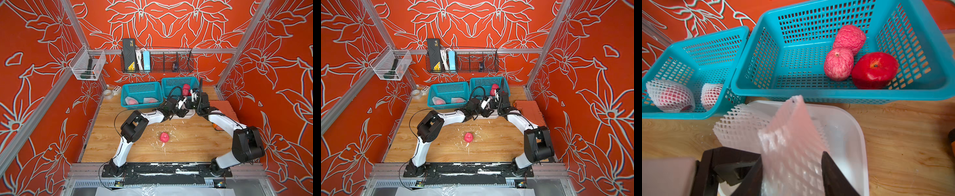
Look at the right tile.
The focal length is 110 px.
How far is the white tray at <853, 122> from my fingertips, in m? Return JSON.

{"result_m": 0.123}

